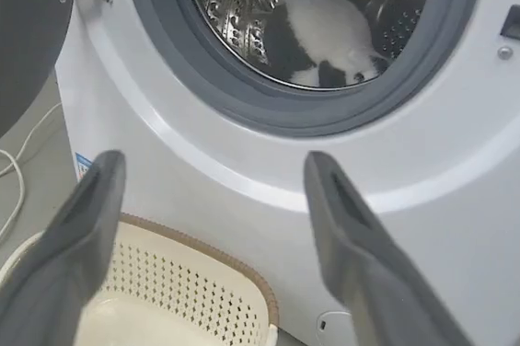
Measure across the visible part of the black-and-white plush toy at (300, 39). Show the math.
True size ~ 14.8 cm
Edge pixels: (262, 39), (370, 39)
Apparent size = 370 - 262 = 108 px
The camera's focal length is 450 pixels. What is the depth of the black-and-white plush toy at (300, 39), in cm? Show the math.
Distance from the camera = focal length * true size / apparent size = 450 * 14.8 / 108 = 61.7 cm
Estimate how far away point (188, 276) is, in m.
0.592
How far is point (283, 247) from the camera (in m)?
0.516
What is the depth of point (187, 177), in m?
0.565
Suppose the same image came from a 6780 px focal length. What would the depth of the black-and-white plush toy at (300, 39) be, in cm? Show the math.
Distance from the camera = focal length * true size / apparent size = 6780 * 14.8 / 108 = 929.1 cm
